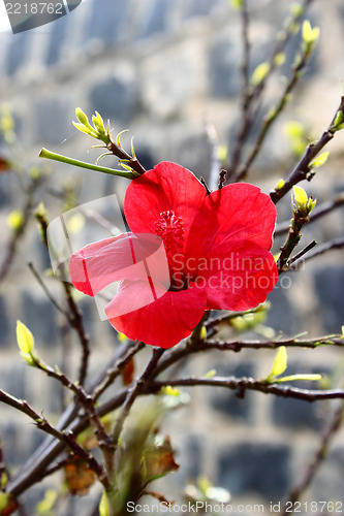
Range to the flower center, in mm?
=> 393 millimetres
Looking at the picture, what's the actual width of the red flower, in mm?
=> 99 millimetres
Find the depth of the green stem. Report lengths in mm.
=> 366 millimetres
